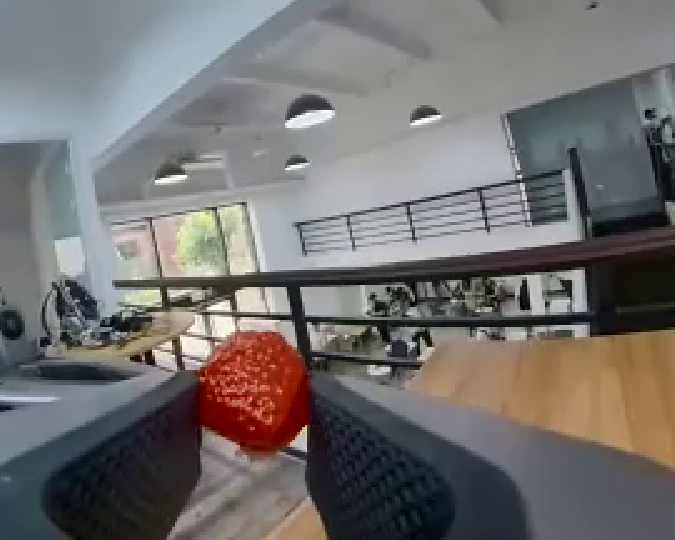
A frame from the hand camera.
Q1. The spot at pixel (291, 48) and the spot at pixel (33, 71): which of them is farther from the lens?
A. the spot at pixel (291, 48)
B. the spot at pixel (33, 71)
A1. A

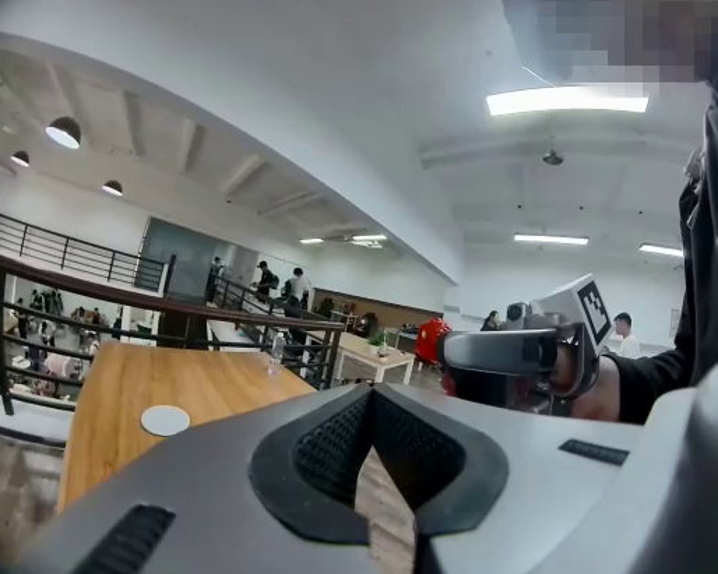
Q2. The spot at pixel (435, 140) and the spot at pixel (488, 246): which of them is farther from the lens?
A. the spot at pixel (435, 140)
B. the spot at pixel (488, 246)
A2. B

